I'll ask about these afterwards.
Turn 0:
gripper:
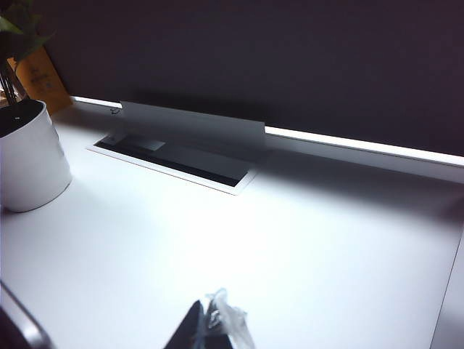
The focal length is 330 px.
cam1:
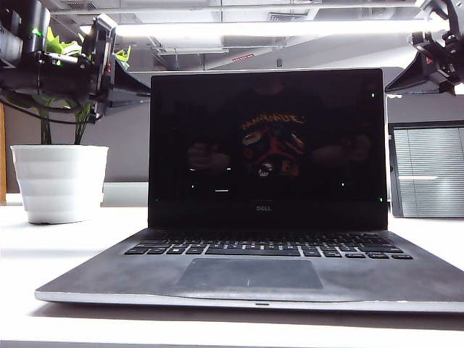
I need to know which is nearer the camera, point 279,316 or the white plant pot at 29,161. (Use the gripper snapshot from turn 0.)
It looks like point 279,316 is nearer.
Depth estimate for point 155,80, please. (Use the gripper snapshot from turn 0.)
Estimated at 67.6 cm.
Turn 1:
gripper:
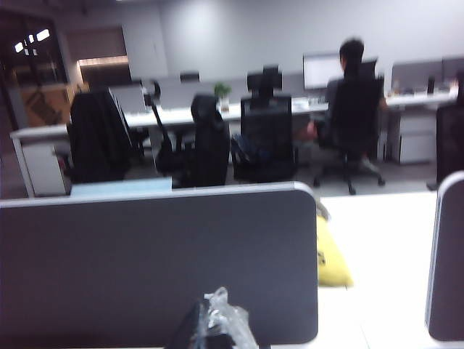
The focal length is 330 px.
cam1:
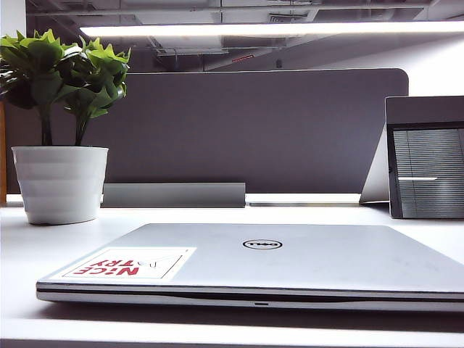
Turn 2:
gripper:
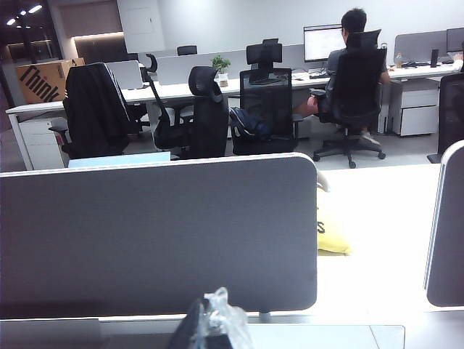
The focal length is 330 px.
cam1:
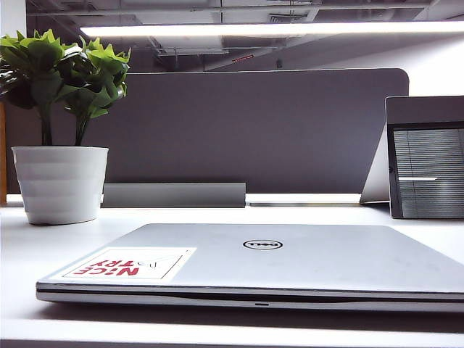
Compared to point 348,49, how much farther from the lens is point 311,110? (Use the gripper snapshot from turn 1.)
55.4 cm more distance.
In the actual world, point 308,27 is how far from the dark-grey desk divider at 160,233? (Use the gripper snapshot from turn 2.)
Estimated: 382.3 cm.
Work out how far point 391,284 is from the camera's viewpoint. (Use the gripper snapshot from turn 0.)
Estimated at 32.2 cm.
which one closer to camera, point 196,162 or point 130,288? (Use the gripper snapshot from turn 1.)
Pretty sure it's point 130,288.
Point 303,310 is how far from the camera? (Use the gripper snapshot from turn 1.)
Estimated at 61.7 cm.
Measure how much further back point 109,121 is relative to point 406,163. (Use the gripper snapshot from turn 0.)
It's 33.1 cm farther away.
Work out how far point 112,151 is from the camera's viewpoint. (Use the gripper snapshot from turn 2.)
It's 312.7 cm away.
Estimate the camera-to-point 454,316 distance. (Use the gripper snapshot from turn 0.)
Roughly 28.5 cm.
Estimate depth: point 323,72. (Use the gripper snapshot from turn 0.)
I'd say 45.4 cm.
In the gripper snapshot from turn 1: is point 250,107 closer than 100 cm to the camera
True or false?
False
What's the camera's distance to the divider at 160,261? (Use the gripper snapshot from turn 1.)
60.2 cm, roughly.
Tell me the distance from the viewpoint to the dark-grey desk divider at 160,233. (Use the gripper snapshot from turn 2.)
Its depth is about 59.8 cm.
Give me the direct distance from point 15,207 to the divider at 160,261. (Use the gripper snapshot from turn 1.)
They're about 27.2 cm apart.
